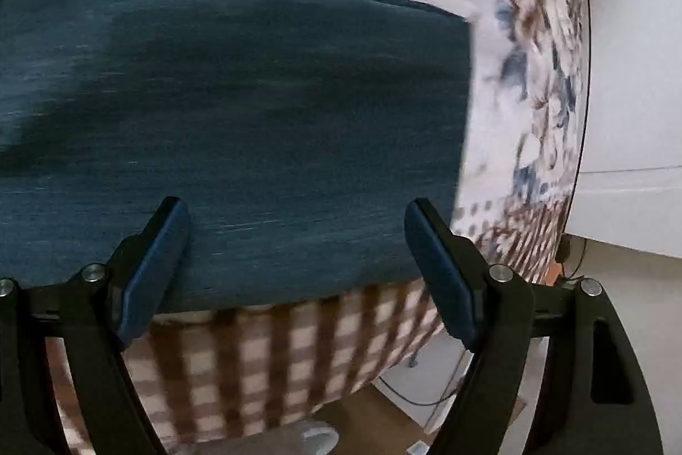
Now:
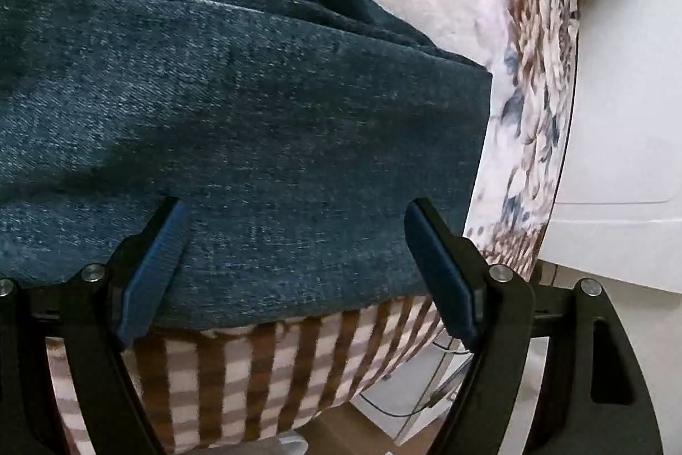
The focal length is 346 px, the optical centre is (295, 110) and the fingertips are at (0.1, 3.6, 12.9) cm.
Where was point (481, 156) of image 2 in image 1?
[468, 120]
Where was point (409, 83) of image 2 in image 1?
[350, 33]
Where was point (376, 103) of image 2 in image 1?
[312, 58]
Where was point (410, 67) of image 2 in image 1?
[350, 15]
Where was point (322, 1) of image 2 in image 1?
out of view
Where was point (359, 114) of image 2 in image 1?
[294, 73]
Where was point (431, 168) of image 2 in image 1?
[407, 136]
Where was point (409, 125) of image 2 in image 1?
[370, 87]
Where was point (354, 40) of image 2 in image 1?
out of view
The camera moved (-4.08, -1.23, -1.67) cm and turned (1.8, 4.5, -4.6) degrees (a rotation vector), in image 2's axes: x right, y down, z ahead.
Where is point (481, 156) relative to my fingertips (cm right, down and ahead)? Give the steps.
In image 1: (468, 120)
Lens distortion: too large to triangulate
Depth by eye ≈ 20.9 cm
Right of the camera ≈ 12.6 cm
Down from the camera ≈ 3.1 cm
Offset = (right, down, depth) - fingertips = (12.6, 3.1, 20.9) - (0.1, 3.6, 12.9) = (12.5, -0.5, 8.0) cm
Would closing now pinch that exact spot? no
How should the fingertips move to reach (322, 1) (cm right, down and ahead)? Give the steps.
In image 1: out of view, so can't triangulate
Depth by eye ≈ 14.0 cm
Right of the camera ≈ 1.1 cm
Down from the camera ≈ -4.6 cm
Offset = (right, down, depth) - fingertips = (1.1, -4.6, 14.0) - (0.1, 3.6, 12.9) = (1.0, -8.2, 1.1) cm
Would closing now pinch that exact spot? no
